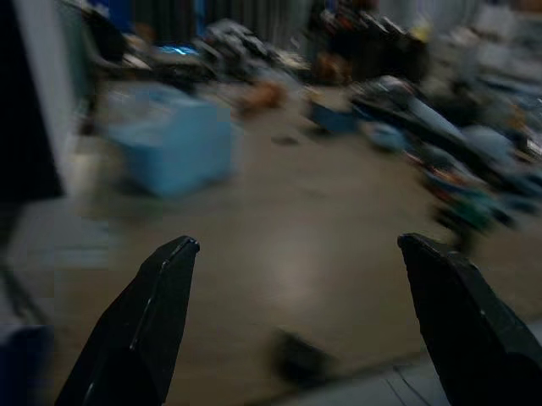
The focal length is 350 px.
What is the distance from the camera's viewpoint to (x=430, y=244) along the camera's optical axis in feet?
0.310

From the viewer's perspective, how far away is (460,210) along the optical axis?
0.325 m

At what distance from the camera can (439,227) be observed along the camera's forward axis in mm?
305

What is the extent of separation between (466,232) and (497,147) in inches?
8.59

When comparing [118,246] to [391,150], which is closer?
[118,246]

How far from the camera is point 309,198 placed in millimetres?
342

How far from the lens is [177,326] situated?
87mm

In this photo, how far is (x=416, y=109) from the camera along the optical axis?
54.1 cm

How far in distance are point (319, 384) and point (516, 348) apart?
139mm

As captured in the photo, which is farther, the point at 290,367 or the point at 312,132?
the point at 312,132

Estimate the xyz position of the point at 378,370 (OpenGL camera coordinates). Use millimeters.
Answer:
(58, -94, -191)

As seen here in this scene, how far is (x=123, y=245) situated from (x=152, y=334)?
20.8 cm

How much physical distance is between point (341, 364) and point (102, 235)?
0.198 m

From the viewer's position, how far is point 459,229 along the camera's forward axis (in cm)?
30.5

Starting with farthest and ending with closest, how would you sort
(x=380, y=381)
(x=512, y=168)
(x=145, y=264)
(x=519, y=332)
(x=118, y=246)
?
(x=512, y=168) > (x=118, y=246) > (x=380, y=381) > (x=145, y=264) > (x=519, y=332)

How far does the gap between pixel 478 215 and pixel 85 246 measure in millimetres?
335

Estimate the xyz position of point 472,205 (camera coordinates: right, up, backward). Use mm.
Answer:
(186, -4, -326)

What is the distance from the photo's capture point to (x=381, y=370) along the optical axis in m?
0.191

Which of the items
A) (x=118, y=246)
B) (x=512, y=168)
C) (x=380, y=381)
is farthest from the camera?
(x=512, y=168)

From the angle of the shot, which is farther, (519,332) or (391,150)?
(391,150)

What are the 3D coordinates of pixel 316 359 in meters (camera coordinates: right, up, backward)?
(0.023, -0.089, -0.194)

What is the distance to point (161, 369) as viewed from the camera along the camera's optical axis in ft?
0.243

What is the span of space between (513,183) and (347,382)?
34.0cm
